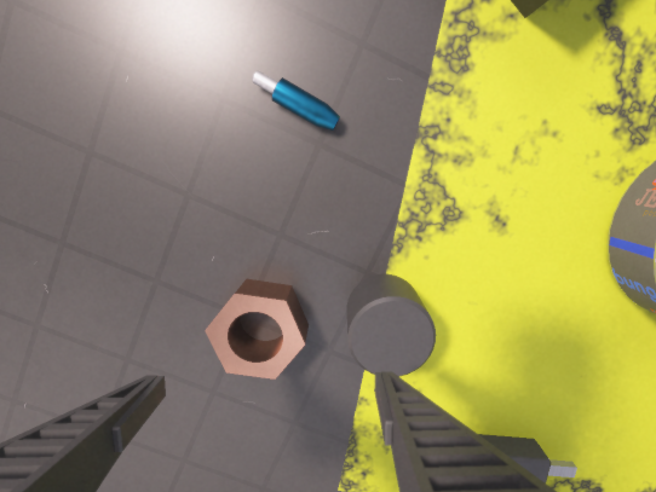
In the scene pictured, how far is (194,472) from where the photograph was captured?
20.6 cm

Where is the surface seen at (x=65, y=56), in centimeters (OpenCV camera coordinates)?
(-11.0, -8.1, 15.9)

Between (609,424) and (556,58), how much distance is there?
0.192 metres

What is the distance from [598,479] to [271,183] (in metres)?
0.243

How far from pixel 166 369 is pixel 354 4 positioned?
0.194 metres

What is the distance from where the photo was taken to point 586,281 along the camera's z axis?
0.173 m

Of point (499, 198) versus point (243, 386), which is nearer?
point (499, 198)

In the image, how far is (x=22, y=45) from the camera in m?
0.159

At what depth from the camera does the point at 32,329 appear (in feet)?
0.620

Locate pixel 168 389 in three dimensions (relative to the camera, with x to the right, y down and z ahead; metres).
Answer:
(-0.082, 0.074, 0.194)

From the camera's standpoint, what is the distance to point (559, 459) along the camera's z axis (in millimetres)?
197

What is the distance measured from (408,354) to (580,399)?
11.5cm

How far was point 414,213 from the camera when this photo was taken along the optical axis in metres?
0.168

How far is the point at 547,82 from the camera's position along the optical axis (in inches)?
6.02

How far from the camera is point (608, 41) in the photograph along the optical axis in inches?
5.83
